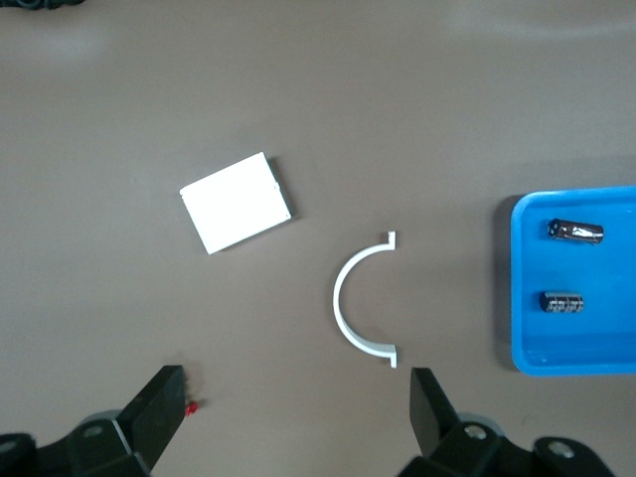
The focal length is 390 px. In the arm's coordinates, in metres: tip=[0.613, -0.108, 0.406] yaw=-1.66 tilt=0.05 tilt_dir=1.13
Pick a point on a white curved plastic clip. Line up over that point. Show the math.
White curved plastic clip: pixel (381, 350)
Where the gripper would land: (327, 264)
Offset right in the picture: about 0.077 m
Offset up in the picture: about -0.126 m
Picture right, in the arm's axes = (cos(yaw), sin(yaw)) = (cos(-1.66), sin(-1.66)) = (-0.089, -0.996)
Picture up, in the arm's axes = (-sin(yaw), cos(yaw)) = (0.996, -0.089)
Move = offset right * picture right + offset up * picture up = 0.077 * (-0.089, -0.996) + (-0.126) * (0.996, -0.089) = (-0.132, -0.065) m
Target = tip + move = (0.613, -0.108) + (-0.132, -0.065) = (0.481, -0.173) m
Length of the move = sqrt((-0.132)^2 + (-0.065)^2) = 0.147 m
Lined up to begin with (within 0.02 m)? 0.147 >= 0.02, so no
